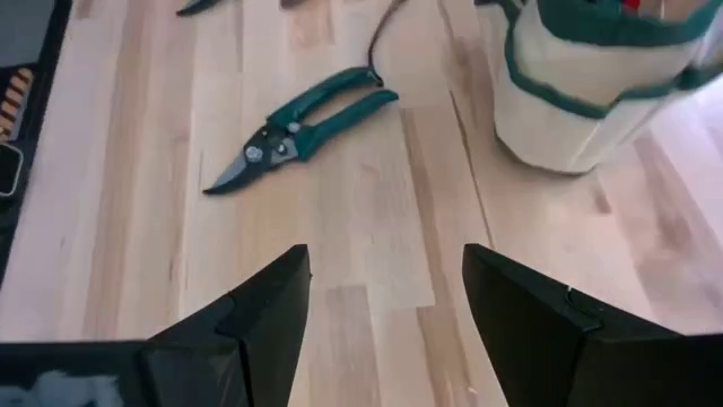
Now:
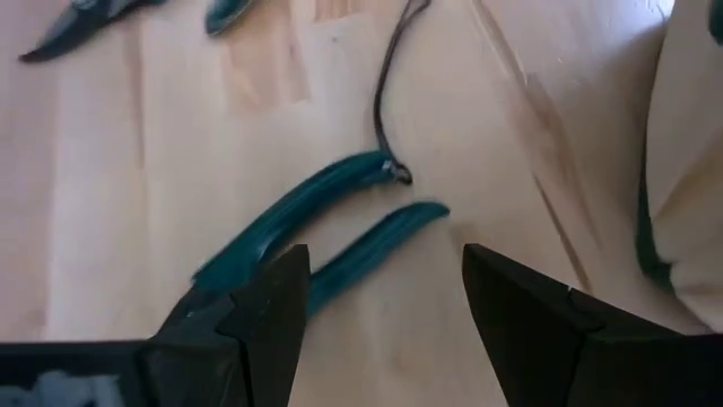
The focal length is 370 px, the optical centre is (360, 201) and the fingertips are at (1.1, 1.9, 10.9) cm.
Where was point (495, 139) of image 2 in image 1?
[431, 69]
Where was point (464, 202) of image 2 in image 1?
[408, 97]
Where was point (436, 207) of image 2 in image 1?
[392, 93]
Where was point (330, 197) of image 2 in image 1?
[338, 88]
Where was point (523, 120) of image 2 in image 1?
[449, 61]
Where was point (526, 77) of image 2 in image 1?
[456, 39]
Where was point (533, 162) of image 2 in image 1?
[450, 83]
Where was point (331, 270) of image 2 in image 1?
[333, 121]
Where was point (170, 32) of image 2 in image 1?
[260, 3]
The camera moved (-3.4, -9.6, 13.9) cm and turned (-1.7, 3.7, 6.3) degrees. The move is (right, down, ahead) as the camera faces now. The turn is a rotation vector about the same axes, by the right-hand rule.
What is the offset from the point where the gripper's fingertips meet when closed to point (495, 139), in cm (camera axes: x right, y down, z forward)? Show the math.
Match in image 1: (431, 69)
Lens distortion: small
With the camera's turn undone = (431, 69) rotated by (1.7, -3.7, -6.3) degrees = (392, 52)
Disparity in x = 392 - 495 = -103 px
Pixels from centre = 392 - 360 = 32 px
Depth = (focal length × move right - pixels from centre × move ahead) / disparity = (370 × (-3.4) - 32 × 13.9) / (-103) = (-1258 - 444.8) / (-103) = -1702.8 / (-103) = 16.5 cm
Right of the camera = (x - centre x) × depth / focal length = (495 - 360) × 16.5 / 370 = 6.0 cm
Down from the camera = (y - centre y) × depth / focal length = (139 - 201) × 16.5 / 370 = -2.8 cm
From the fingertips = (right, down, depth) - fingertips = (6.0, -2.8, 16.5) - (1.1, 1.9, 10.9) = (4.9, -4.7, 5.6) cm
Between the fingers? no
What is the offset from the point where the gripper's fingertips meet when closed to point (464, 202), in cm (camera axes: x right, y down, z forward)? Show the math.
Match in image 1: (408, 97)
Lens distortion: small
With the camera's turn undone = (408, 97) rotated by (1.7, -3.7, -6.3) degrees = (372, 82)
Disparity in y = 82 - 202 = -120 px
Pixels from centre = 82 - 201 = -119 px
Depth = (focal length × move down - pixels from centre × move ahead) / disparity = (370 × (-9.6) - (-119) × 13.9) / (-120) = (-3552 - (-1654.1)) / (-120) = -1897.9 / (-120) = 15.8 cm
Right of the camera = (x - centre x) × depth / focal length = (464 - 360) × 15.8 / 370 = 4.4 cm
Down from the camera = (y - centre y) × depth / focal length = (202 - 201) × 15.8 / 370 = 0.0 cm
From the fingertips = (right, down, depth) - fingertips = (4.4, 0.0, 15.8) - (1.1, 1.9, 10.9) = (3.3, -1.9, 4.9) cm
Between the fingers? no
